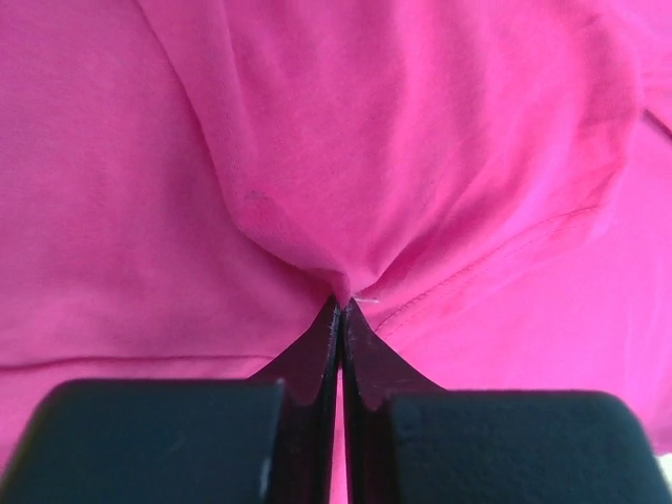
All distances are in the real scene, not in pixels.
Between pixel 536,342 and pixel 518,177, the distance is 0.104 m.
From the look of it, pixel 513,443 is 0.030 m from the camera.
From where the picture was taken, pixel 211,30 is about 0.104 m away.
